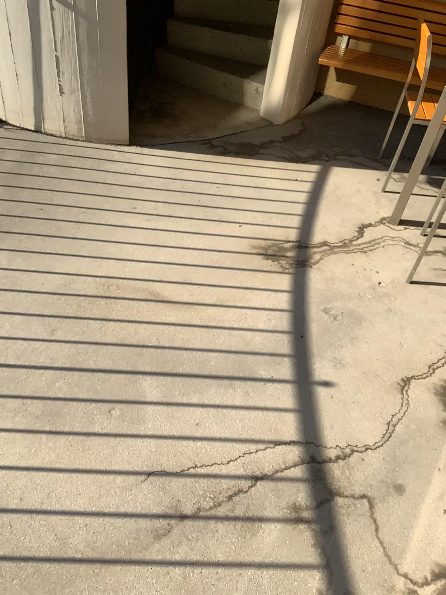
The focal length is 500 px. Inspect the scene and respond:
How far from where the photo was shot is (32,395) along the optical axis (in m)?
1.68

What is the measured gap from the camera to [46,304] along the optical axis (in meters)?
1.99

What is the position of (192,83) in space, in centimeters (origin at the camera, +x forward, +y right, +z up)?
(377, -24, 161)

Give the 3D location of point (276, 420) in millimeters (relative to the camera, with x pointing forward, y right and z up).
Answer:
(1717, 181, -431)

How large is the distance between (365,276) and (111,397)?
1.31 meters

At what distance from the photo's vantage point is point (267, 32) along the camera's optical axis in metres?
3.71

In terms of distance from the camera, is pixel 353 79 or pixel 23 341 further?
pixel 353 79

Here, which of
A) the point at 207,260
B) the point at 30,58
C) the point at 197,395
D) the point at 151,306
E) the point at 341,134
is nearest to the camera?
the point at 197,395

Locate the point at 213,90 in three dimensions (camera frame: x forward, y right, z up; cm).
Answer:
(372, -8, 154)

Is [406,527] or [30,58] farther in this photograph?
[30,58]

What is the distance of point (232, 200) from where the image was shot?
2717 millimetres

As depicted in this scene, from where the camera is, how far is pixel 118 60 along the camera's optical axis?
2682mm

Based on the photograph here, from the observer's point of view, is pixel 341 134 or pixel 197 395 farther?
pixel 341 134

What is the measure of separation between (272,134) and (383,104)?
1092mm

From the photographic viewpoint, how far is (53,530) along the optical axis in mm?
1371

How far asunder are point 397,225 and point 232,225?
3.00ft

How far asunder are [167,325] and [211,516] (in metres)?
0.77

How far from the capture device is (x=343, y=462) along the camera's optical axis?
5.35 ft

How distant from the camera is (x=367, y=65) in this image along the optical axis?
3473 mm

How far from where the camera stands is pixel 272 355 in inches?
75.9

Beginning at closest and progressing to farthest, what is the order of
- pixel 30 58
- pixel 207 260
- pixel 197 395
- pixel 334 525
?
pixel 334 525 < pixel 197 395 < pixel 207 260 < pixel 30 58

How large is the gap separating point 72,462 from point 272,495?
0.62 metres

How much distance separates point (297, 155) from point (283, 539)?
2.42m
